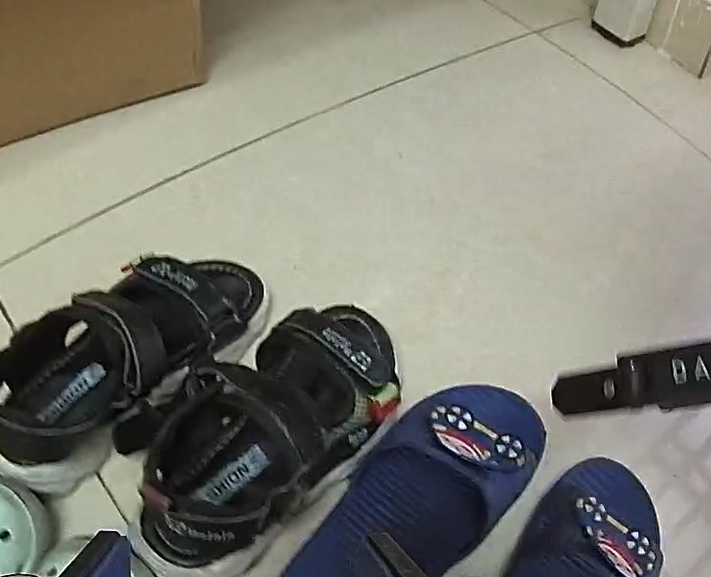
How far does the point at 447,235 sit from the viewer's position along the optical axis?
54.1cm

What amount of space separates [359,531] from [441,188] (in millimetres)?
300

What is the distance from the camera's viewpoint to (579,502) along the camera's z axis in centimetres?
36.6

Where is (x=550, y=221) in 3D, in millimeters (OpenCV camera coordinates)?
(157, -56, 564)

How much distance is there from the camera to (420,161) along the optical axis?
0.59 meters

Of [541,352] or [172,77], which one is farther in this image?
[172,77]

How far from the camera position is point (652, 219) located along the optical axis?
0.58m

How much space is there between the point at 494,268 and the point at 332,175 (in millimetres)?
147

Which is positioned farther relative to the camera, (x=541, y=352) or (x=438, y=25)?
(x=438, y=25)

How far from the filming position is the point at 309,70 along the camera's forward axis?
2.173ft

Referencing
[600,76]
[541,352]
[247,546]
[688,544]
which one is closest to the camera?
[247,546]

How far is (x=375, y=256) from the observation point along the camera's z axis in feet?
1.71

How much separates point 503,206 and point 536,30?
1.013 feet

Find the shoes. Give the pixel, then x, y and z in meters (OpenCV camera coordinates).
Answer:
(220, 435), at (-0.065, 0.071, 0.340)

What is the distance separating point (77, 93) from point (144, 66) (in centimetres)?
6.2

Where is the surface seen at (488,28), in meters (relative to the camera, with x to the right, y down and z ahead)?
(0.151, -0.286, 0.749)

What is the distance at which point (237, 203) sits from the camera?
0.54 metres

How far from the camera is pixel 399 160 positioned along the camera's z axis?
0.59 m
